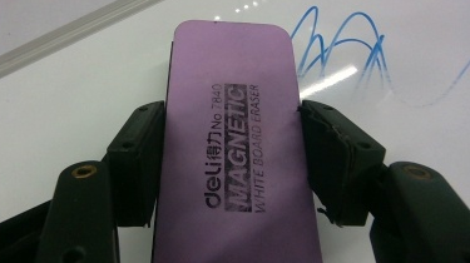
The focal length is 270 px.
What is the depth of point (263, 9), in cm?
16.1
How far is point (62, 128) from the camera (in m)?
0.148
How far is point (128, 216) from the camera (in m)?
0.073
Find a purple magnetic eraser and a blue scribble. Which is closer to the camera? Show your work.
Purple magnetic eraser: pixel (237, 216), depth: about 7.7 cm
Blue scribble: pixel (375, 60), depth: about 13.6 cm
Compare the depths: 7.7 < 13.6
Answer: purple magnetic eraser
